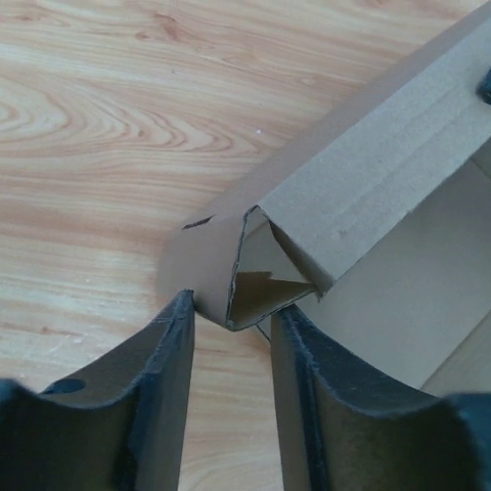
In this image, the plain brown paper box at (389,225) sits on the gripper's right.
